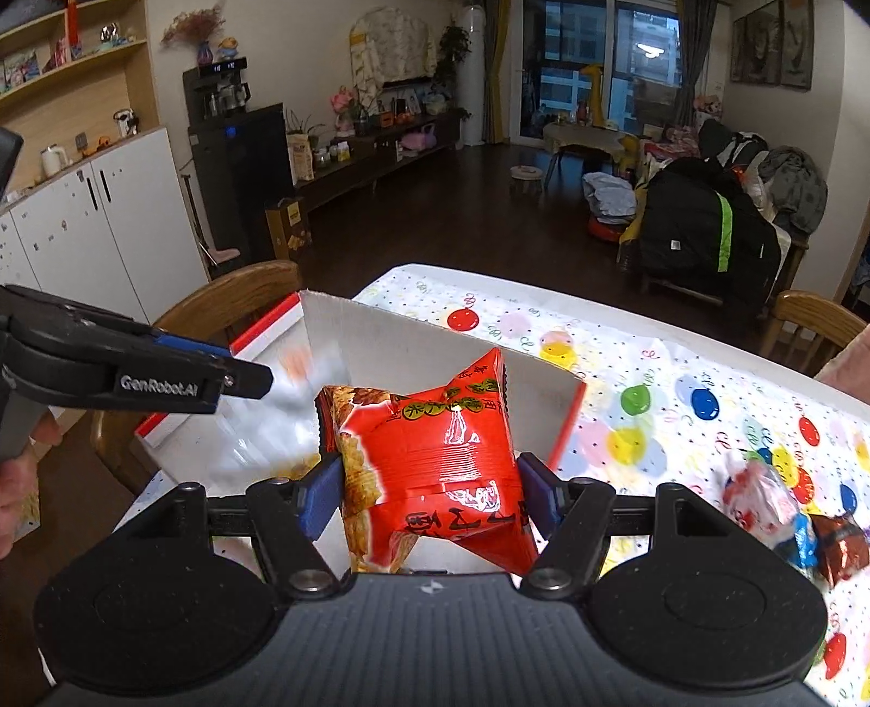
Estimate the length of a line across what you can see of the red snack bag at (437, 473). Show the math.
Actual size ≈ 5.2 cm
Edge pixels: (344, 490), (514, 460)
Size in pixels = √((514 - 344)² + (490 - 460)²) = 173 px
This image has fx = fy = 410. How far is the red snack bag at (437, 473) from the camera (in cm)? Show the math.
Depth = focal length × actual size / size in pixels = 410 × 5.2 / 173 = 12.3 cm
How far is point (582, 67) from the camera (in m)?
3.351
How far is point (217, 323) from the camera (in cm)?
56.5
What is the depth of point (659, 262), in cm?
153.4
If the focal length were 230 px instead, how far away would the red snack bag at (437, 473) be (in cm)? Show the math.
Depth = focal length × actual size / size in pixels = 230 × 5.2 / 173 = 6.9 cm
